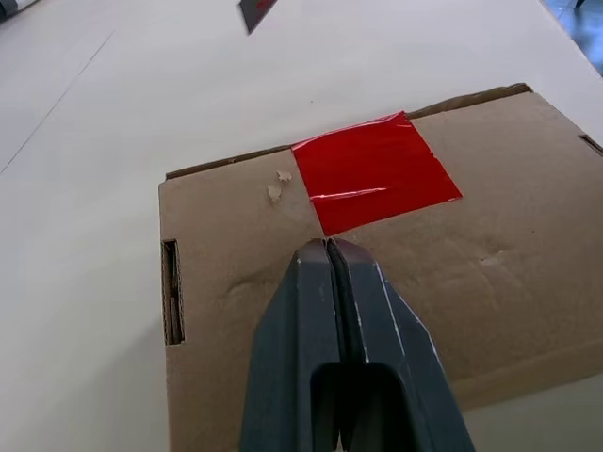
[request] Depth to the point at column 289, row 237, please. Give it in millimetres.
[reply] 113 mm
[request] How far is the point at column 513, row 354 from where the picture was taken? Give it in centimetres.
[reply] 8 cm
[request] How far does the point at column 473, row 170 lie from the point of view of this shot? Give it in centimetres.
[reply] 12 cm
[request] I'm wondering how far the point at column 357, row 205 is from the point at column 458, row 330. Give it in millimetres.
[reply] 46 mm
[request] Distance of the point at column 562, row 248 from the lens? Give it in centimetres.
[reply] 10 cm
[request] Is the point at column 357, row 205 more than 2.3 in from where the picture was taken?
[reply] yes
